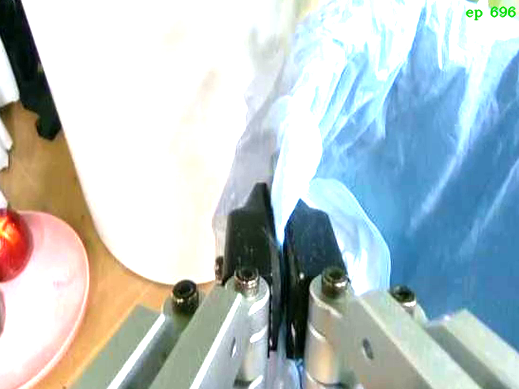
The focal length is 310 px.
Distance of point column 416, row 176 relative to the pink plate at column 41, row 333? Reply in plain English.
I get 48.4 centimetres.

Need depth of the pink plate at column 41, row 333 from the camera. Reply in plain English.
Somewhere near 41.6 centimetres.

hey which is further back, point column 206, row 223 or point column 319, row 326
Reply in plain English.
Point column 206, row 223 is farther.

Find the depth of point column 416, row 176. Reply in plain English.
About 23.1 centimetres.

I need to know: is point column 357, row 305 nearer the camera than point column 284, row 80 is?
Yes

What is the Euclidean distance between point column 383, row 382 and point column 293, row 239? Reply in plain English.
They're about 4.3 centimetres apart.

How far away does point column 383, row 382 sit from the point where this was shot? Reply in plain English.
Around 7.1 centimetres.

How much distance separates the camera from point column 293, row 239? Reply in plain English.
Approximately 10.4 centimetres.

